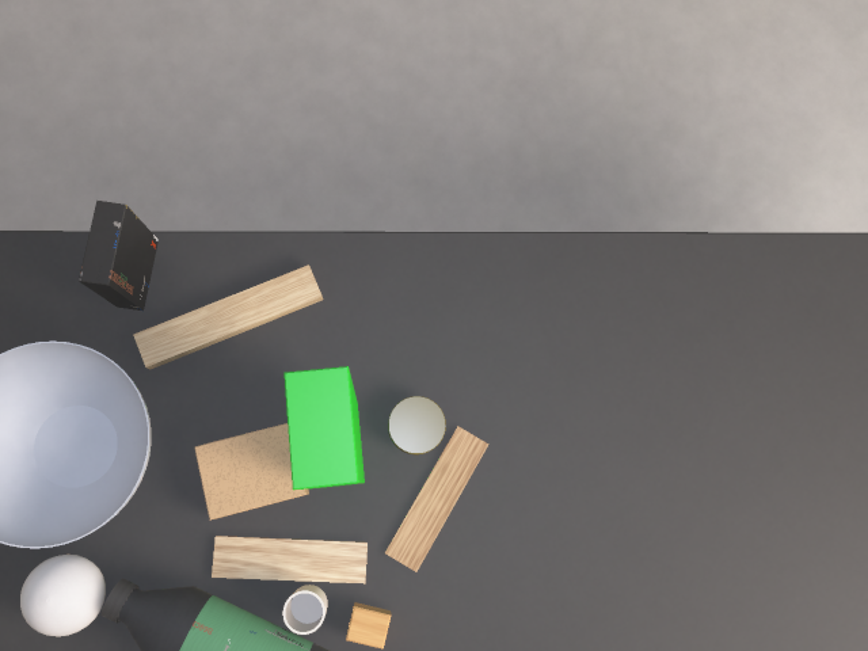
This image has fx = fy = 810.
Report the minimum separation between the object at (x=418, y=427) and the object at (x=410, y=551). 0.3 inches.
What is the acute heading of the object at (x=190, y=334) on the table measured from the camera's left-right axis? 24°.
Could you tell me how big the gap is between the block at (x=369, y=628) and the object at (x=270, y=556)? 0.6 inches.
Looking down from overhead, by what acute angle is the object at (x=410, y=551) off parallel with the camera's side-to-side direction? 60°.
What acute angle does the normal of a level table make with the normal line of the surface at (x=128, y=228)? 89°.
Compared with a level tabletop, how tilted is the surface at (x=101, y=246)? 0°.
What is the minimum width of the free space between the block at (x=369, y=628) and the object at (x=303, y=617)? 0.8 inches.
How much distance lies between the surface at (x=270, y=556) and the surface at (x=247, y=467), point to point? 3.1 inches.
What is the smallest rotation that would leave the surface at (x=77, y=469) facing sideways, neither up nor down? 90°.
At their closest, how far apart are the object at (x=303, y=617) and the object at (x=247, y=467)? 2.7 inches.
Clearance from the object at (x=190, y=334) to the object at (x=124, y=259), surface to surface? 0.8 inches.
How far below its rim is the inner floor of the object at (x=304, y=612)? 1.4 inches.
